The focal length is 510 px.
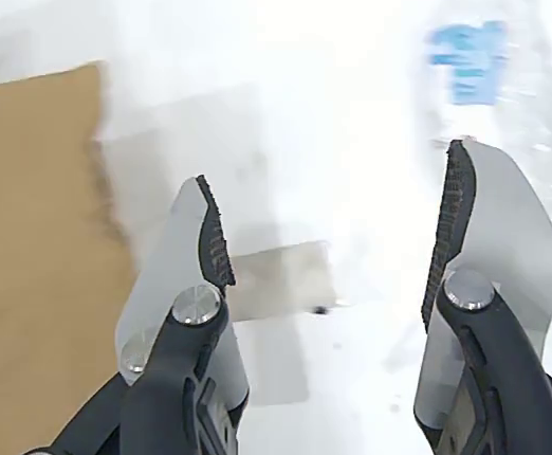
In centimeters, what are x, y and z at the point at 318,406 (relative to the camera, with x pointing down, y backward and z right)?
(12.6, -36.9, 2.8)

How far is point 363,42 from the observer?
0.348 meters

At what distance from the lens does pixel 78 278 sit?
276 millimetres

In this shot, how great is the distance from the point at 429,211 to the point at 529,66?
4.58 inches

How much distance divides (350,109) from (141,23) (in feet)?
0.634

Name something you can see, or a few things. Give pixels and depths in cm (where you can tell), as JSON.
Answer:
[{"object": "small clear packet", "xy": [282, 266]}, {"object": "blue label", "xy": [479, 66], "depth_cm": 26.1}]

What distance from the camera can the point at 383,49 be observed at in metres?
0.341

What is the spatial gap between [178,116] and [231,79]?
5.2cm

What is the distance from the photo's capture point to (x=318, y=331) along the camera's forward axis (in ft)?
1.208

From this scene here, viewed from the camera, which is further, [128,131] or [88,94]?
[128,131]

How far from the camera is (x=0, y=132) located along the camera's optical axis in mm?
278

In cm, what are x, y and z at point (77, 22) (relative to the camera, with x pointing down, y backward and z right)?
(-17.1, -45.0, -16.9)

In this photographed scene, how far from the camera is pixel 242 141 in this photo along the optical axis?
0.389 m

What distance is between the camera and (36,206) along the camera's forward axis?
0.909ft

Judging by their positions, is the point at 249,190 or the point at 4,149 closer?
the point at 4,149

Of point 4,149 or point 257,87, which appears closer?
point 4,149

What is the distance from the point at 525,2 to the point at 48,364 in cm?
30.5

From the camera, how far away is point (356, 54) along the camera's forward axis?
0.350 meters
